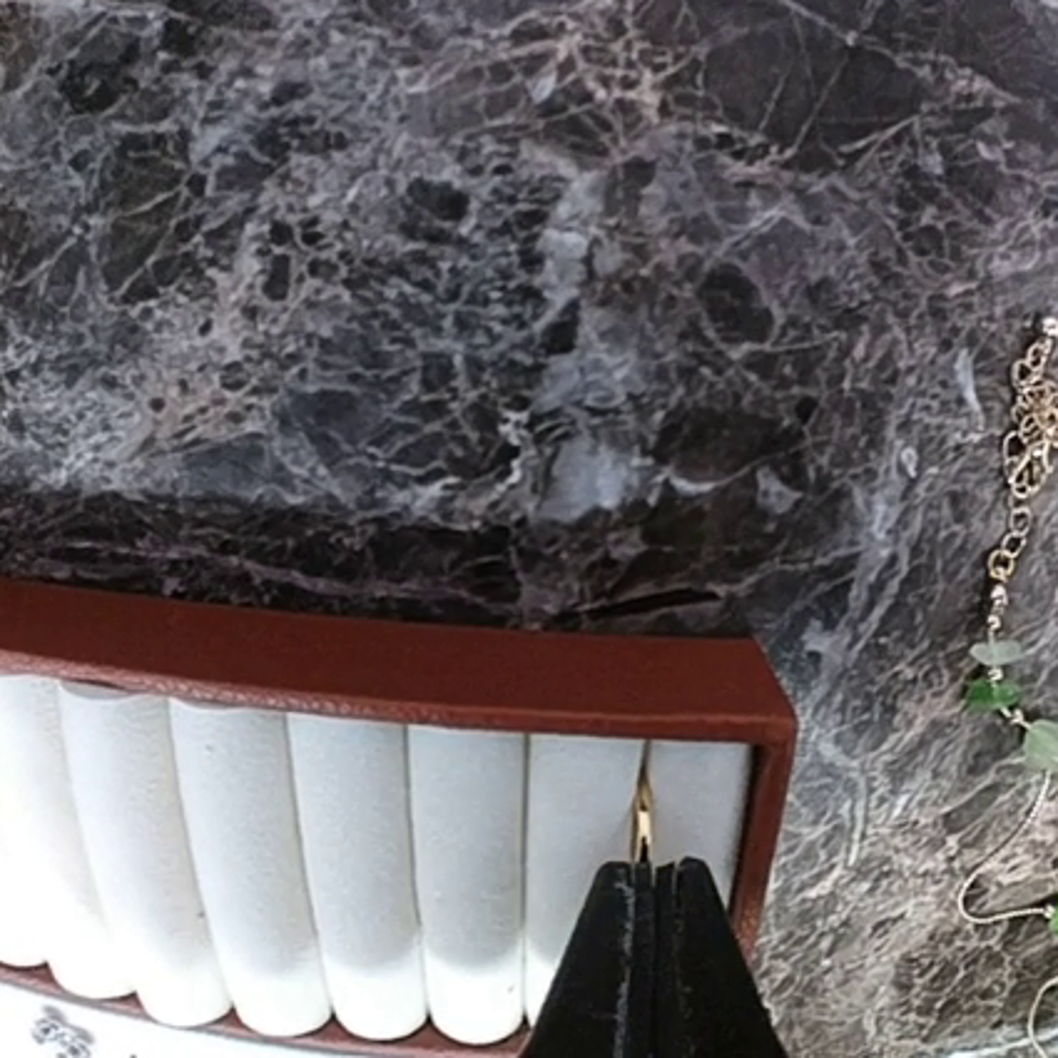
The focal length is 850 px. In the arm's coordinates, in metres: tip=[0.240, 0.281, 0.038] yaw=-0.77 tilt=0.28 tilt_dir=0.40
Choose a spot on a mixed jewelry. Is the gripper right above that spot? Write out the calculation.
Mixed jewelry: pixel (1046, 421)
Where the gripper would land: (632, 788)
Gap right in the image ≈ 0.057 m
Gap up in the image ≈ 0.053 m
Image right, in the arm's axes = (cos(yaw), sin(yaw)) = (cos(-0.77), sin(-0.77)) = (0.718, -0.696)
Image up, in the arm's axes = (-sin(yaw), cos(yaw)) = (0.696, 0.718)
Move = gap right × image right + gap up × image up = 0.057 × (0.718, -0.696) + 0.053 × (0.696, 0.718) = (0.078, -0.002) m
Target = tip + move = (0.240, 0.281) + (0.078, -0.002) = (0.318, 0.279) m
Length of the move = √(0.078² + (-0.002)²) = 0.078 m
Lined up (within 0.02 m)? 0.078 ≥ 0.02, so no
